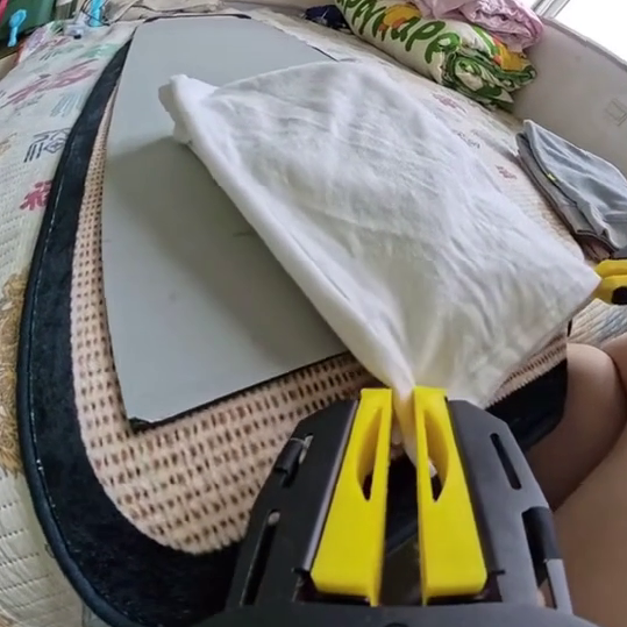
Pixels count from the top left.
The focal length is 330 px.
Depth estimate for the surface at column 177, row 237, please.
10.6 in.

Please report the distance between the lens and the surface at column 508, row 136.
42.6 in.

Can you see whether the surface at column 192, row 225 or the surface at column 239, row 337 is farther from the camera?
The surface at column 192, row 225.

